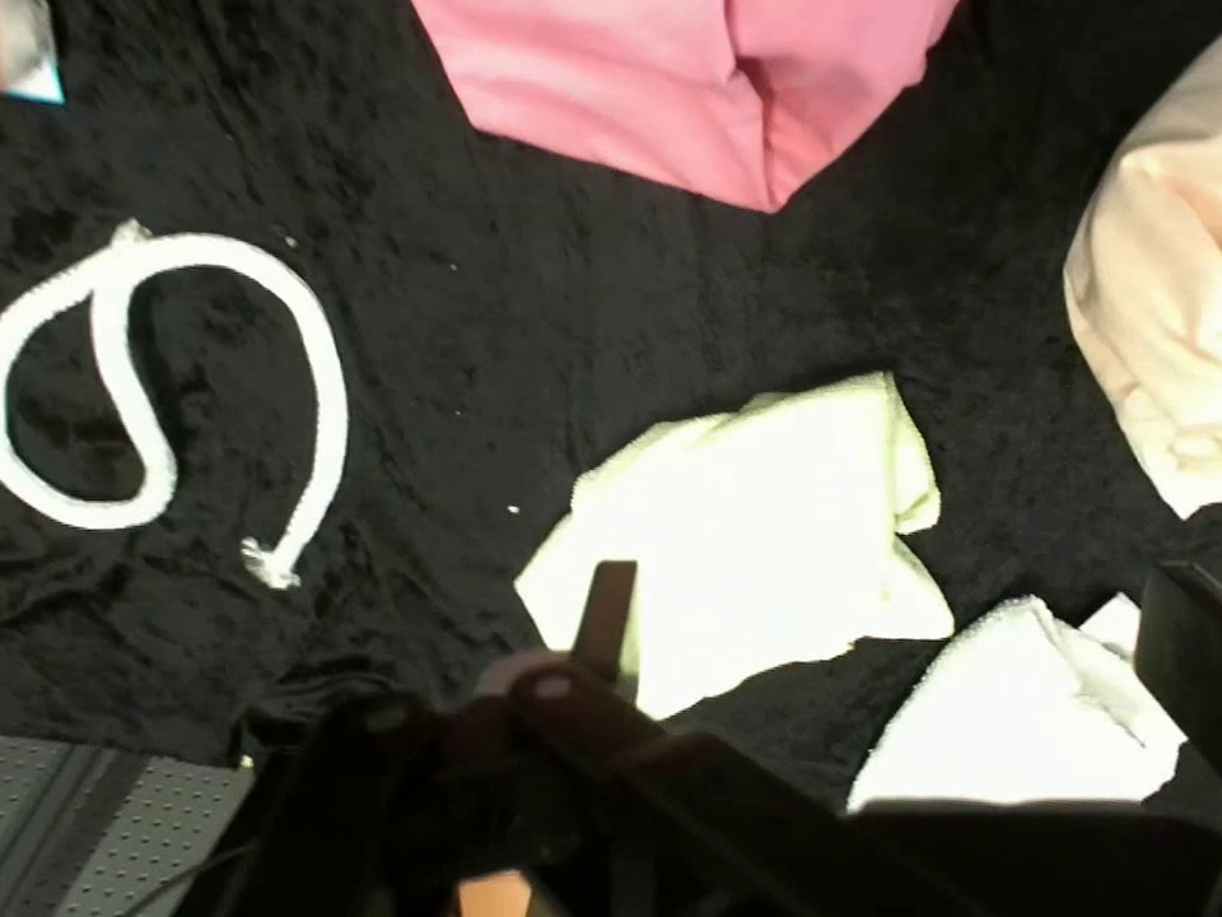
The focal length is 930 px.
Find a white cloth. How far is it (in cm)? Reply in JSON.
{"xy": [755, 501], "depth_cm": 44.8}
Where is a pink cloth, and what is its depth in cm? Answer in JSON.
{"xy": [704, 93], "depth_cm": 34.3}
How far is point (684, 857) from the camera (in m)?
0.085
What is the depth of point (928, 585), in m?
0.503
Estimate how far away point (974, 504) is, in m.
0.493
